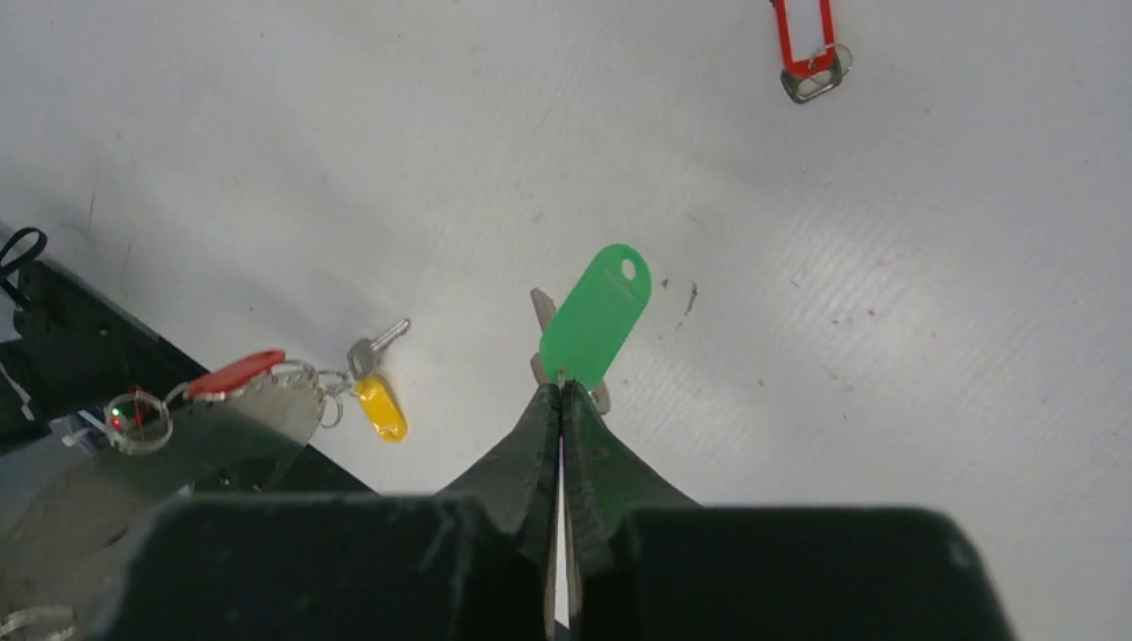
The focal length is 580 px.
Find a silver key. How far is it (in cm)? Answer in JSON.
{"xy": [363, 357], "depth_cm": 36.9}
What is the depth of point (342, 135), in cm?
33.9
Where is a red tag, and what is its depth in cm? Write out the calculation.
Position in the image: (222, 381)
Edges: (186, 397), (285, 353)
Apparent span = sqrt((285 - 186)**2 + (397 - 353)**2) = 108 px
True span ~ 4.8 cm
Depth = focal length * true span / apparent span = 580 * 4.8 / 108 = 25.8 cm
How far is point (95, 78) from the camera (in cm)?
38.8
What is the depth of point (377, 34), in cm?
31.7
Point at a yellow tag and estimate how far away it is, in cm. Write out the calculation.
Position in the image: (375, 397)
Edges: (365, 378), (398, 441)
Apparent span = sqrt((398 - 365)**2 + (441 - 378)**2) = 71 px
True span ~ 4.6 cm
Depth = focal length * true span / apparent span = 580 * 4.6 / 71 = 37.6 cm
